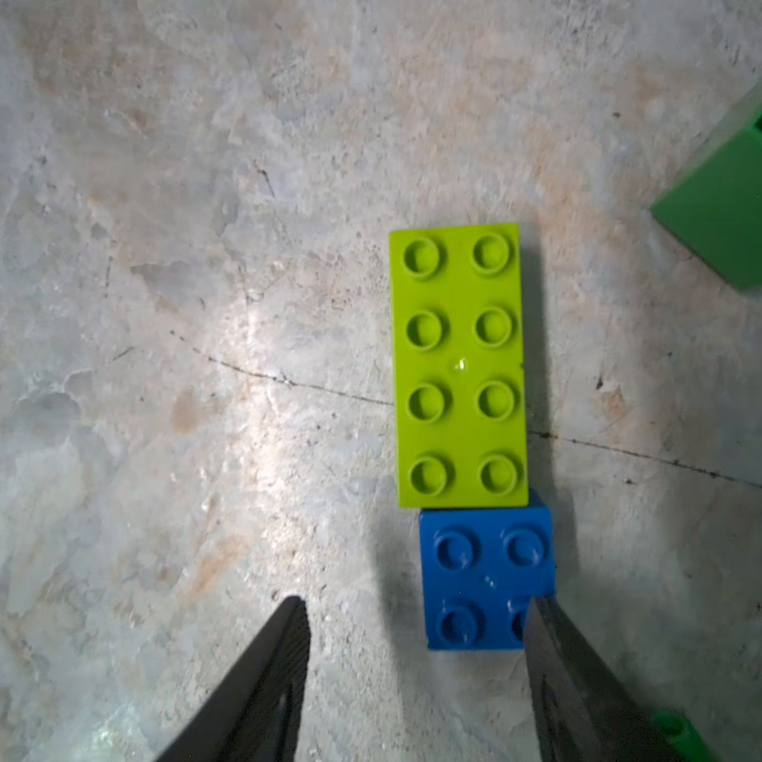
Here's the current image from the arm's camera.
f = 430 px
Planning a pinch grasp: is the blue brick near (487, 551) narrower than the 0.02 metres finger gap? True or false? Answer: False.
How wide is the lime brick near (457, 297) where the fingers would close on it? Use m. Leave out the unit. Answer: 0.031
